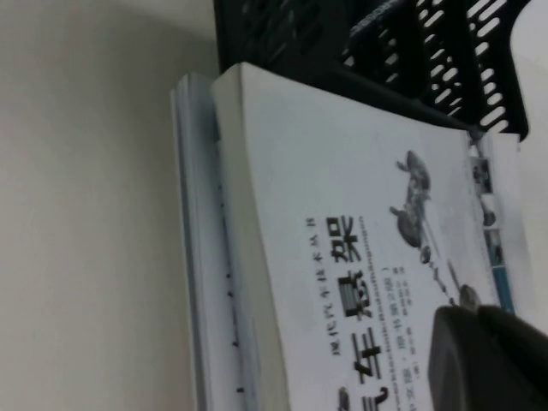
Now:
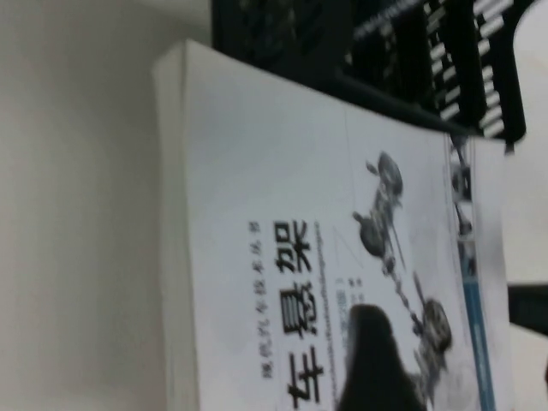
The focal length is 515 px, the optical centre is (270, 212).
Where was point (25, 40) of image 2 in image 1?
[70, 65]
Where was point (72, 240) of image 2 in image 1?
[114, 248]
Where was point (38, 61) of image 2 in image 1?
[82, 84]
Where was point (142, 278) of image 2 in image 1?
[179, 286]
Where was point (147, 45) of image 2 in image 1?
[180, 70]
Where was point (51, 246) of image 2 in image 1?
[95, 253]
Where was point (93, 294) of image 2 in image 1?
[134, 301]
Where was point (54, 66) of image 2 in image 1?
[96, 89]
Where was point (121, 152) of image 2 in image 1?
[157, 168]
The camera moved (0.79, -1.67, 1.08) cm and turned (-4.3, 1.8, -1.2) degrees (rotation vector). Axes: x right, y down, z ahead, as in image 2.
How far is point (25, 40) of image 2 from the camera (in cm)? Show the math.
Match in image 1: (70, 65)
Lens distortion: small
Corrected for the turn = (70, 65) rotated by (4.3, -1.8, 1.2) degrees = (49, 15)
Disparity in y = 15 - 40 = -25 px
Pixels from centre = 15 - 212 = -197 px
Depth = (focal length * move down - pixels from centre * move ahead) / disparity = (515 * (-1.67) - (-197) * 1.08) / (-25) = (-860.05 - (-212.76)) / (-25) = -647.29 / (-25) = 25.9 cm
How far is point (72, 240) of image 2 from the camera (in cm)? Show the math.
Match in image 1: (114, 248)
Lens distortion: small
Corrected for the turn = (114, 248) rotated by (4.3, -1.8, 1.2) degrees = (96, 206)
Disparity in y = 206 - 240 = -34 px
Pixels from centre = 206 - 212 = -6 px
Depth = (focal length * move down - pixels from centre * move ahead) / disparity = (515 * (-1.67) - (-6) * 1.08) / (-34) = (-860.05 - (-6.48)) / (-34) = -853.57 / (-34) = 25.1 cm
